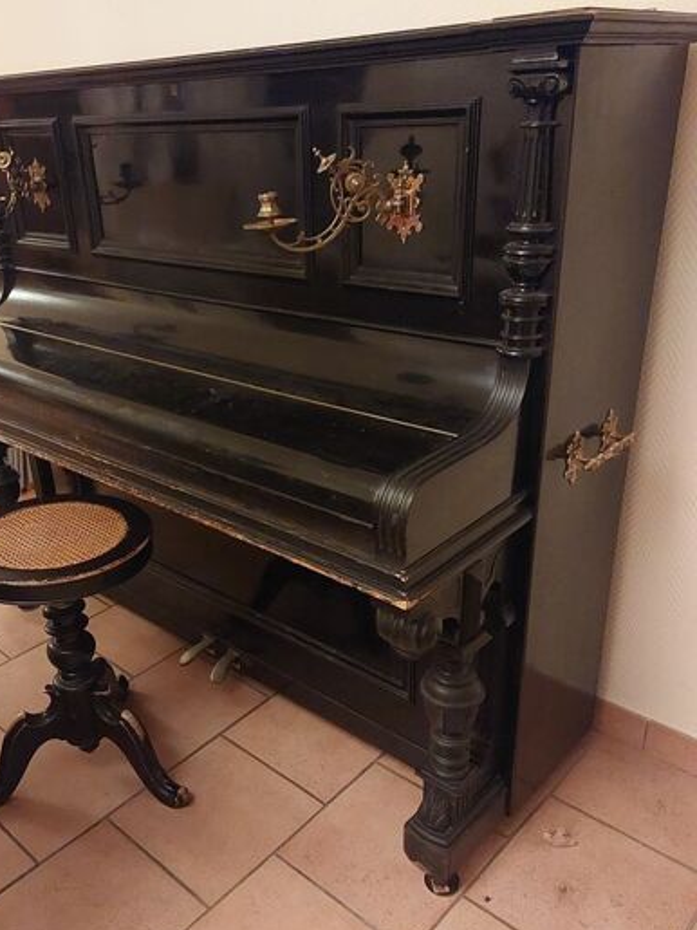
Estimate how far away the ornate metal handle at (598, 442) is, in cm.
129.2
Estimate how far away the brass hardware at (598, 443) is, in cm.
129.2
